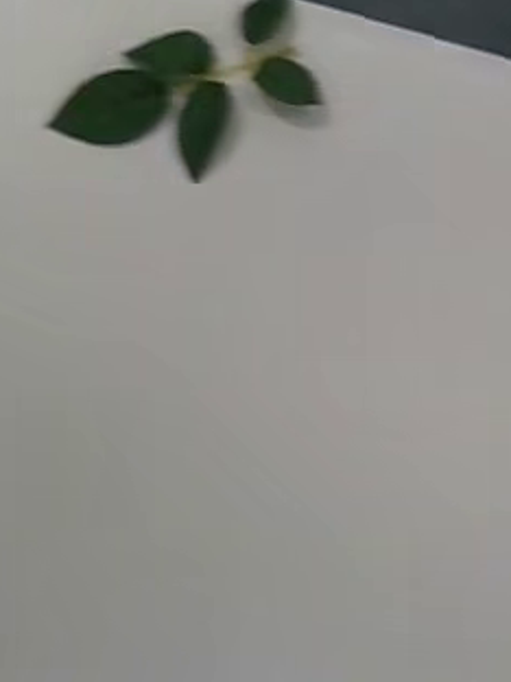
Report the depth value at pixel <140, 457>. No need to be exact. 0.45 m
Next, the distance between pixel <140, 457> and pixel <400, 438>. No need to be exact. 0.13 m
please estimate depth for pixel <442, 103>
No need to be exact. 0.46 m
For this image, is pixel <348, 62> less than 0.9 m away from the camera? yes
